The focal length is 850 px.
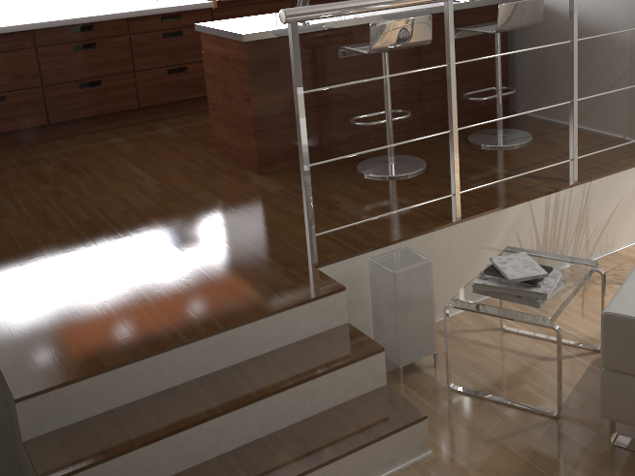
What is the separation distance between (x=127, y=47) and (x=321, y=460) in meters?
3.86

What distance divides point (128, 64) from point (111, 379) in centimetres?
345

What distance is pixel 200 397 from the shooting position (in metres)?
2.98

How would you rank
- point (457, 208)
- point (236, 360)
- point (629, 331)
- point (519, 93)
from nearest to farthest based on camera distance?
point (629, 331) < point (236, 360) < point (457, 208) < point (519, 93)

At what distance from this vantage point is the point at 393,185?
172 inches

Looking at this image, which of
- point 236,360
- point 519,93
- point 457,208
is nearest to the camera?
point 236,360

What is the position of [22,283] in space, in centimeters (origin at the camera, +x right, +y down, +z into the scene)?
(-120, 18, 363)

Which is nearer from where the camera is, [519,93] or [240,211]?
[240,211]

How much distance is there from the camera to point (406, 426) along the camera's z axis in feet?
9.77

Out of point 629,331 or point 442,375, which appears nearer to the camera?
point 629,331

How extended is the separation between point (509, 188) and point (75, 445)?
7.75 ft

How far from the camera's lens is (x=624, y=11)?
454 cm

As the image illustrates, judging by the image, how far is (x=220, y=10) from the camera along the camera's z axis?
6110 mm

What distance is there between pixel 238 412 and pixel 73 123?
139 inches

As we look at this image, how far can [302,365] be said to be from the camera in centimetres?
310

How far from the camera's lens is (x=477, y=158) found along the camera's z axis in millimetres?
4688

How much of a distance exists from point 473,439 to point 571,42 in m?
1.95

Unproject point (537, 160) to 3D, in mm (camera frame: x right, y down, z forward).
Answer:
(1205, -420, 4567)

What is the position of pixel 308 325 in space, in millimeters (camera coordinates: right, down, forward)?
(-29, 322, 3277)

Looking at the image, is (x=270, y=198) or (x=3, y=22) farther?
(x=3, y=22)

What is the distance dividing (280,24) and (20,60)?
1917mm

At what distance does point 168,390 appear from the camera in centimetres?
305

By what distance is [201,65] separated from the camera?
6152mm
